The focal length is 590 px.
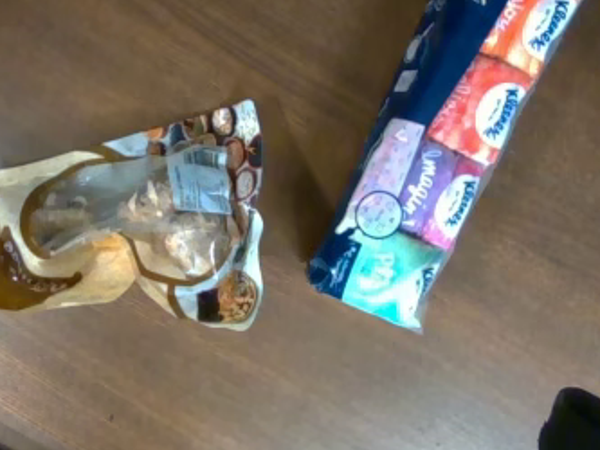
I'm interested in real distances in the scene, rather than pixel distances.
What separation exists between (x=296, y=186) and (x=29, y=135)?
7.05 inches

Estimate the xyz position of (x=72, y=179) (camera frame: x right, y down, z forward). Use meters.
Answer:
(-0.147, -0.030, 0.368)

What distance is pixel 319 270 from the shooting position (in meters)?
0.346

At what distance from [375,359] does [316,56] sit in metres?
0.208

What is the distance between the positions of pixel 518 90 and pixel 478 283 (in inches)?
5.38

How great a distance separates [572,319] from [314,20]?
0.877ft

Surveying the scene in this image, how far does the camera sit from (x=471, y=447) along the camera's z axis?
42.6cm

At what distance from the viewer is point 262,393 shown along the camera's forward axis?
16.11 inches

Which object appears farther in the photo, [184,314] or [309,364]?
[309,364]

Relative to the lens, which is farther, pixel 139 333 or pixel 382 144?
pixel 139 333

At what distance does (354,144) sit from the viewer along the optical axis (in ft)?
1.274

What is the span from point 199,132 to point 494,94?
0.178 m

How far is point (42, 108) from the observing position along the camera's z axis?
14.55 inches

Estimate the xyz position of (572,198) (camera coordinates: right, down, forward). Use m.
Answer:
(0.180, -0.018, 0.405)

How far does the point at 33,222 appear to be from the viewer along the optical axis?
0.346m

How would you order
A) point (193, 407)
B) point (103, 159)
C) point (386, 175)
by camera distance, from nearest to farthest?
point (386, 175) < point (103, 159) < point (193, 407)

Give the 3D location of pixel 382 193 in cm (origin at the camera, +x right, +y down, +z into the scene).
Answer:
(4.6, -1.8, 33.3)

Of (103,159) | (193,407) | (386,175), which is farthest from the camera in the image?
(193,407)

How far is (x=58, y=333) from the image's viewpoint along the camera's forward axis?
0.392 meters

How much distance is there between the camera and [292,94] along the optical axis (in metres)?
0.381

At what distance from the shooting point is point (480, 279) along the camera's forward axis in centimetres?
40.8

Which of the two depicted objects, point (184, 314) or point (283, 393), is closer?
point (184, 314)
